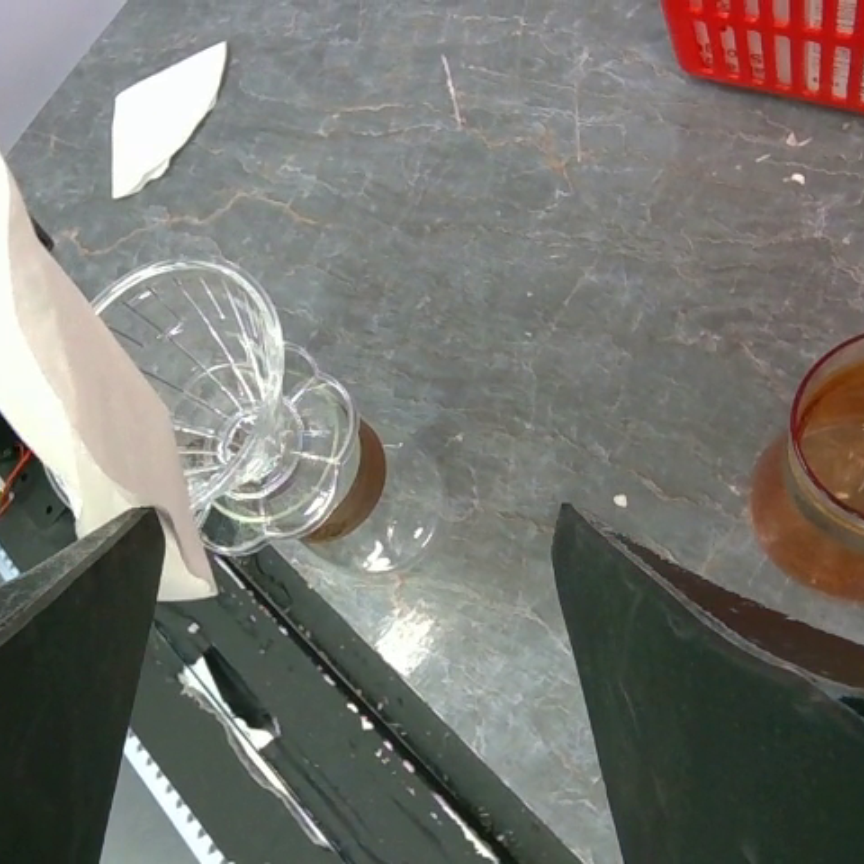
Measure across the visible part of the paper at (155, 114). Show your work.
True span ~ 12.7 cm
Endpoints: (112, 173), (202, 51)
Span in the image = sqrt((202 - 112)**2 + (173 - 51)**2) = 152 px
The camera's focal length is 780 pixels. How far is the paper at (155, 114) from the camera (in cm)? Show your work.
Depth = focal length * true span / span in the image = 780 * 12.7 / 152 = 65.2 cm
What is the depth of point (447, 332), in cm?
47.9
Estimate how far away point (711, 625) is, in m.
0.09
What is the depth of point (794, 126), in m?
0.43
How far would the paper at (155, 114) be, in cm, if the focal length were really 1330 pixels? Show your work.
Depth = focal length * true span / span in the image = 1330 * 12.7 / 152 = 111.1 cm
